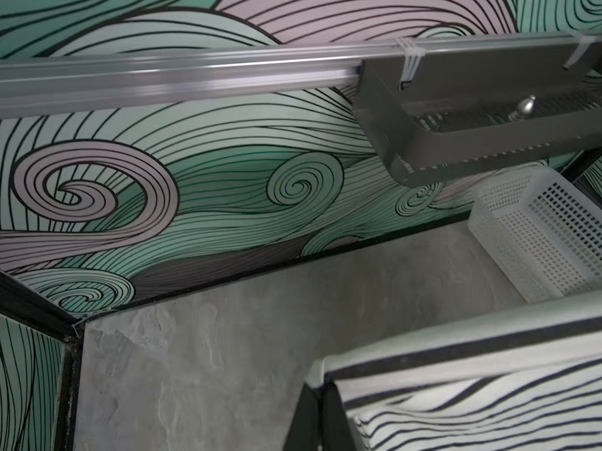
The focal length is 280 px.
Q1. How far away from the viewer does point 433,28 sit in centimetres? Tell me briefly.
A1. Looks like 34 cm.

Q2. Estimate depth: point 375,62. (in centimetres) Tell me briefly.
A2. It's about 31 cm away.

Q3. I need to know if point 543,138 is closer than 57 cm to the camera. Reply YES or NO.
A3. YES

